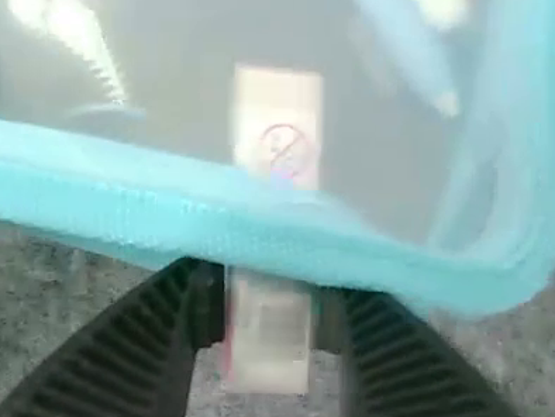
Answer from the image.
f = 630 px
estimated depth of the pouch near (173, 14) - 18.0 cm.
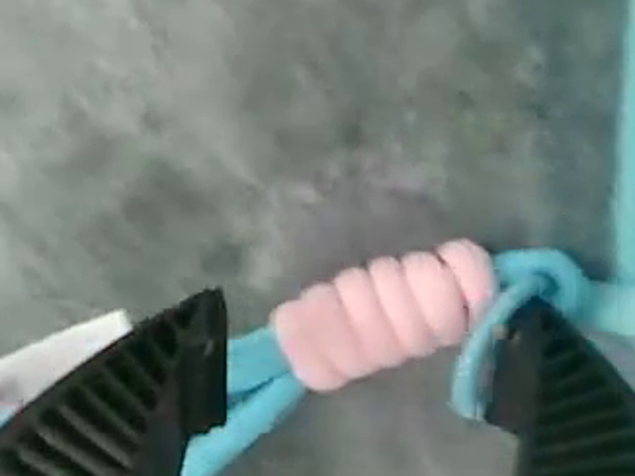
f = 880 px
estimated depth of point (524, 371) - 11.9 cm.
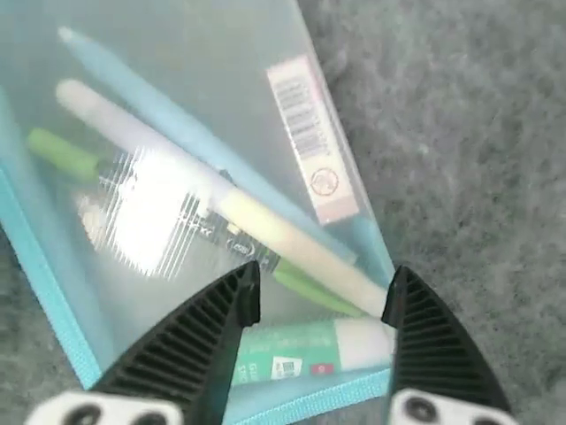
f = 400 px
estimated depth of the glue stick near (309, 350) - 17.0 cm.
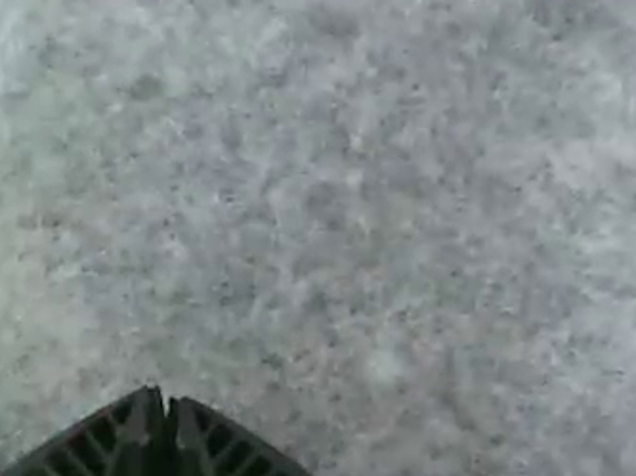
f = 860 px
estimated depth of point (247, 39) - 16.0 cm.
